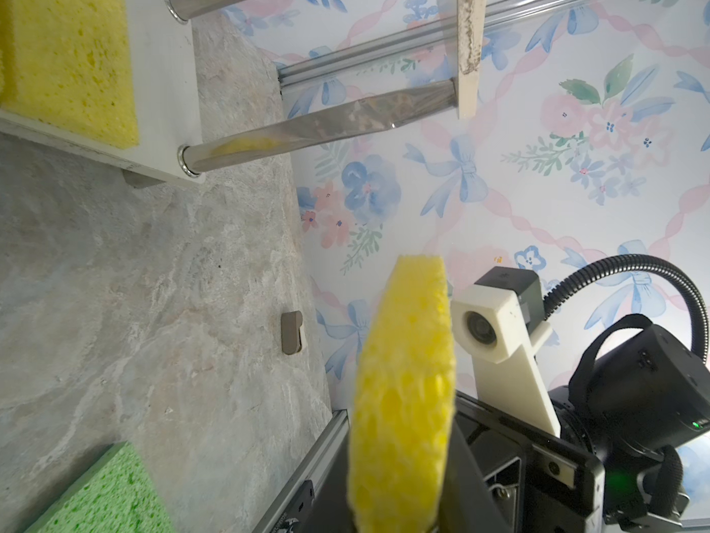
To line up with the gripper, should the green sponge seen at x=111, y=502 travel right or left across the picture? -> right
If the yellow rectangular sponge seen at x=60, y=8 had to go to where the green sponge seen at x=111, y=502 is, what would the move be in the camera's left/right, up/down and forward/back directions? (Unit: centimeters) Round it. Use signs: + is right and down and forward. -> (0, 33, 3)
